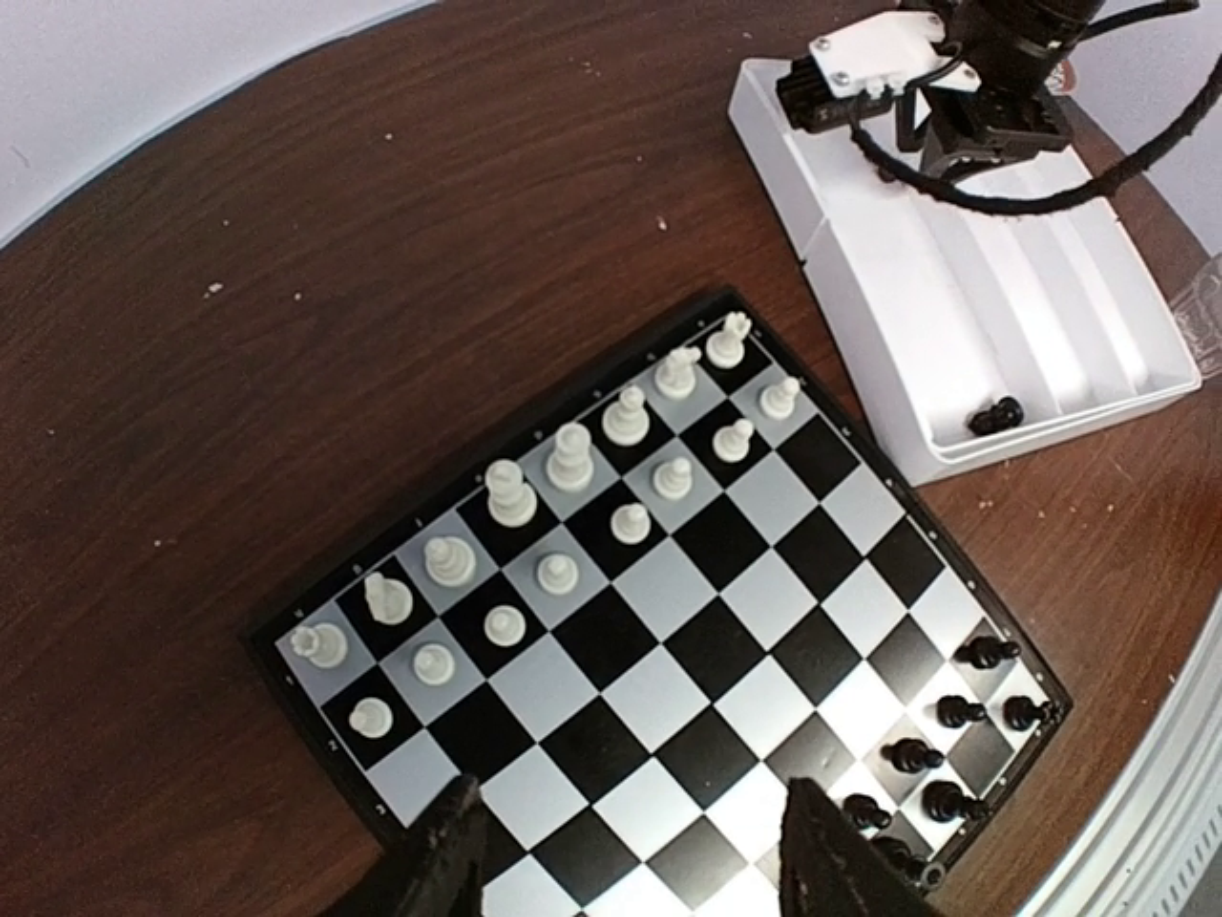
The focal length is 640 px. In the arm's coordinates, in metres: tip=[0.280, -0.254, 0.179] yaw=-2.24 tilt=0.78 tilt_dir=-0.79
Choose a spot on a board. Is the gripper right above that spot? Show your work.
Board: at (745, 650)
Spot straight below the gripper: (589, 748)
Offset right in the image ≈ 0.064 m
Offset up in the image ≈ 0.039 m
Image right, in the arm's axes = (cos(yaw), sin(yaw)) = (cos(-2.24), sin(-2.24)) = (-0.620, -0.784)
Image up, in the arm's axes = (-sin(yaw), cos(yaw)) = (0.784, -0.620)
Move = offset right × image right + offset up × image up = 0.064 × (-0.620, -0.784) + 0.039 × (0.784, -0.620) = (-0.009, -0.074) m
Target = tip + move = (0.280, -0.254) + (-0.009, -0.074) = (0.271, -0.328) m
Length of the move = √((-0.009)² + (-0.074)²) = 0.075 m
Lined up (within 0.02 m)? 0.075 ≥ 0.02, so no
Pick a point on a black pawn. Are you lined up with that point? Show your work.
Black pawn: at (957, 711)
Spot straight below the gripper: (589, 748)
Offset right in the image ≈ 0.164 m
Offset up in the image ≈ 0.006 m
Image right, in the arm's axes = (cos(yaw), sin(yaw)) = (cos(-2.24), sin(-2.24)) = (-0.620, -0.784)
Image up, in the arm's axes = (-sin(yaw), cos(yaw)) = (0.784, -0.620)
Move = offset right × image right + offset up × image up = 0.164 × (-0.620, -0.784) + 0.006 × (0.784, -0.620) = (-0.097, -0.132) m
Target = tip + move = (0.280, -0.254) + (-0.097, -0.132) = (0.183, -0.386) m
Length of the move = √((-0.097)² + (-0.132)²) = 0.164 m
Lined up (within 0.02 m)? 0.164 ≥ 0.02, so no
